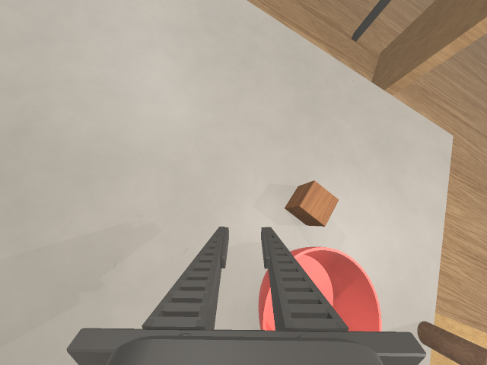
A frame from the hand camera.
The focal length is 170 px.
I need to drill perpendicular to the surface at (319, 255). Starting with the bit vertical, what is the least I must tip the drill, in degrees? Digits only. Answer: 71
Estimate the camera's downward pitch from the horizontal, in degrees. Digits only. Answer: 72
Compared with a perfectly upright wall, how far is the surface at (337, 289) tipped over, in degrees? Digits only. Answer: 22
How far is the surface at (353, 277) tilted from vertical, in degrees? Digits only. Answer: 11
